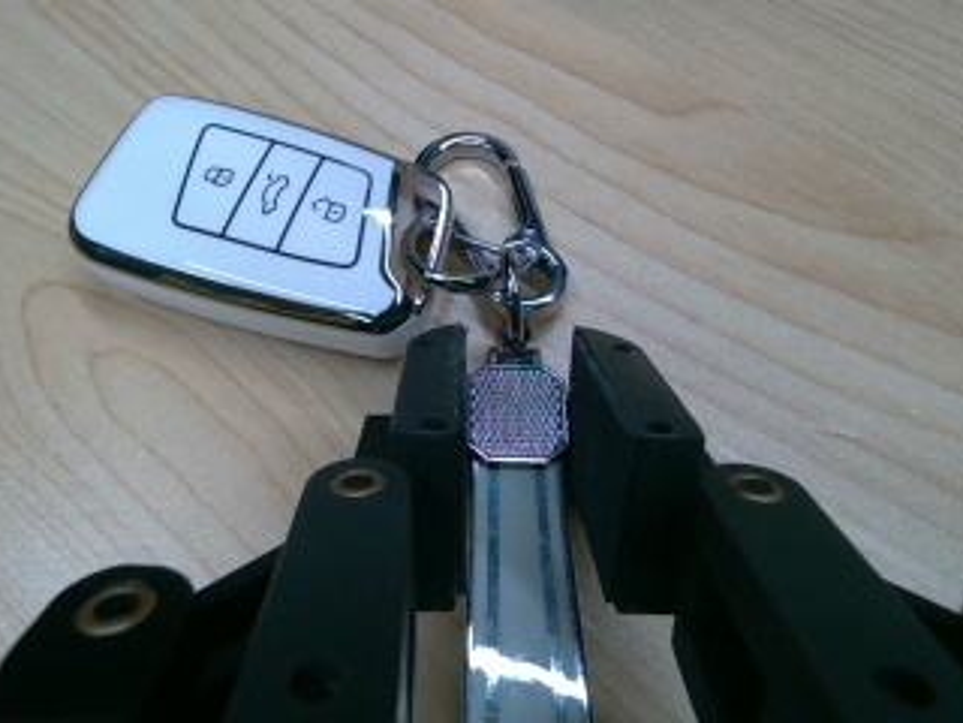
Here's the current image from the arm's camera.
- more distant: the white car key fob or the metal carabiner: metal carabiner
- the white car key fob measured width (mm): 38
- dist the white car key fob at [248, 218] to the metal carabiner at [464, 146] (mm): 50
